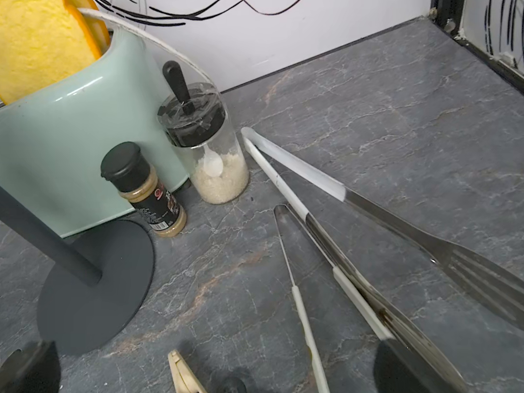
### To help someone find the mint-green toaster, should I tell them to look right of the spice jar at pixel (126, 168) in the image?
no

### If the spice jar were pushed directly away from the centre of the photo, which way would it move in the image, right or left?
left

### Which border of the frame, right or left, lies furthest from the mint-green toaster?
right

